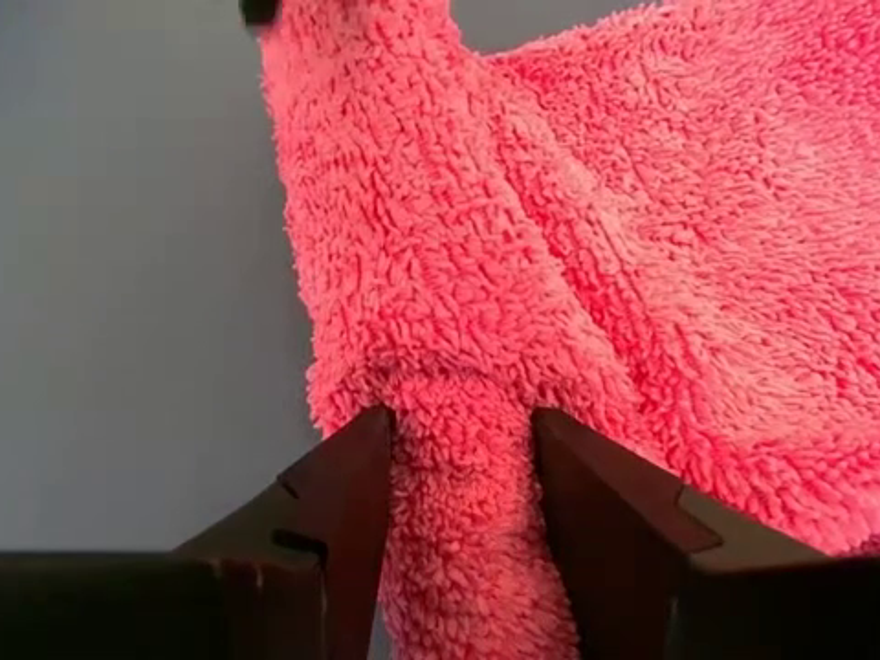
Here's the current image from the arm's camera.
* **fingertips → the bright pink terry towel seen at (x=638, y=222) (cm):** 6.5
